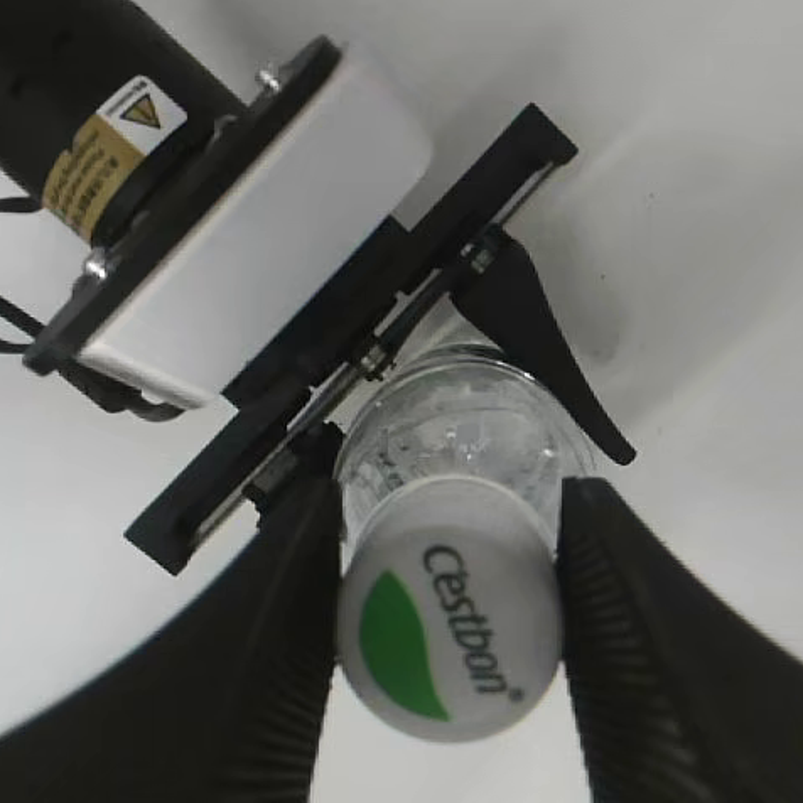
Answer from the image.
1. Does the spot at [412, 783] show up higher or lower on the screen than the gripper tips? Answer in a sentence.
In the picture, the spot at [412, 783] appears lower than the gripper tips.
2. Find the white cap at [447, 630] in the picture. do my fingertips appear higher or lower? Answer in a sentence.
In the picture, the fingertips appear higher than the white cap at [447, 630].
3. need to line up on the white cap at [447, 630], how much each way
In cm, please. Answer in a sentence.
To center the white cap at [447, 630] on the tool axis, the gripper moves 0.1 centimetres to the left and 0.1 centimetres down.
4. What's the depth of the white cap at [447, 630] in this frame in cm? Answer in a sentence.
The white cap at [447, 630] is at a depth of 10.6 centimetres.
